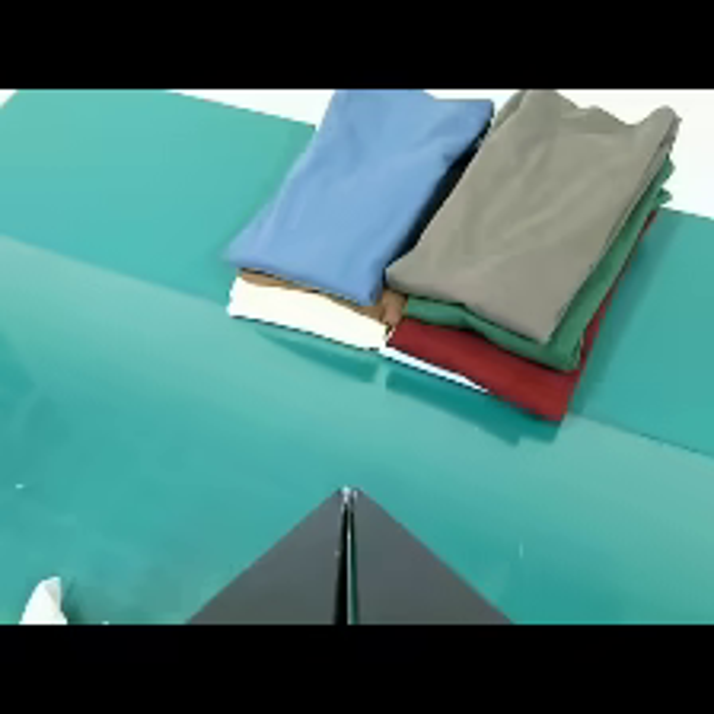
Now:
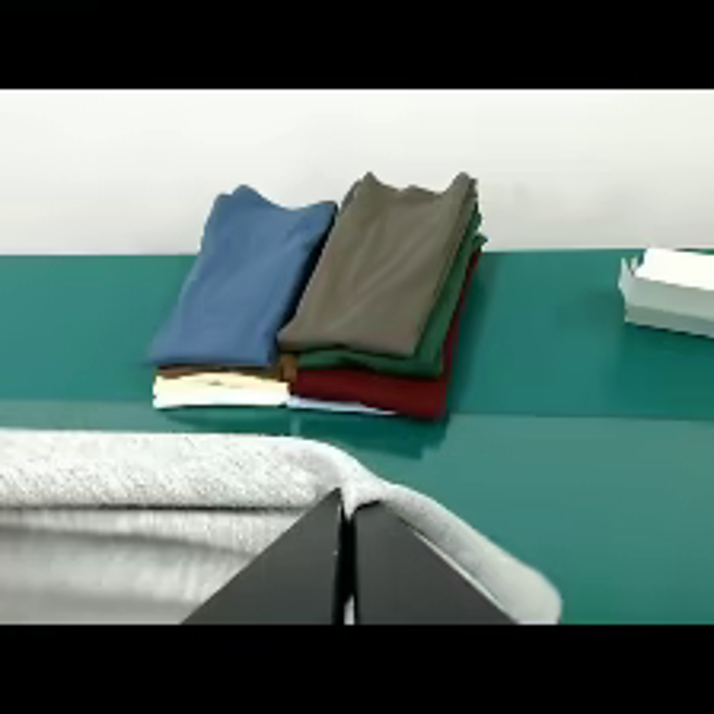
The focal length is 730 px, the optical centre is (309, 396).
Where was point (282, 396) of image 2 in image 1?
[376, 340]
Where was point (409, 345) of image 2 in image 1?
[546, 330]
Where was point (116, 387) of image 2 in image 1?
[188, 279]
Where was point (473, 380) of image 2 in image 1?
[607, 380]
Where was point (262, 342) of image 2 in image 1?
[368, 273]
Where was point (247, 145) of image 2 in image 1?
out of view
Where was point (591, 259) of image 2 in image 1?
out of view
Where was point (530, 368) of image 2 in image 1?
[683, 382]
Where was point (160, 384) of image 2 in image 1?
[240, 288]
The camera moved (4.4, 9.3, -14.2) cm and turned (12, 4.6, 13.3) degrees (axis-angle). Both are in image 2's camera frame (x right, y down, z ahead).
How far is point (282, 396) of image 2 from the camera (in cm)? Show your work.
In image 1: (376, 340)
Lens distortion: small
Without the rotation = (376, 340) rotated by (-12, -4.6, -13.3) degrees = (321, 485)
Shift in y = 485 − 396 = 89 px
Pixels from centre = 485 − 396 = 89 px
Depth = (focal length × move down − pixels from centre × move ahead) / shift = (730 × 9.3 − 89 × (-14.2)) / 89 = (6789 − (-1263.8)) / 89 = 8052.8 / 89 = 90.5 cm
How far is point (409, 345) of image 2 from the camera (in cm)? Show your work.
In image 1: (546, 330)
Lens distortion: small
Without the rotation = (546, 330) rotated by (-12, -4.6, -13.3) degrees = (479, 437)
Shift in y = 437 − 345 = 92 px
Pixels from centre = 437 − 396 = 41 px
Depth = (focal length × move down − pixels from centre × move ahead) / shift = (730 × 9.3 − 41 × (-14.2)) / 92 = (6789 − (-582.2)) / 92 = 7371.2 / 92 = 80.1 cm
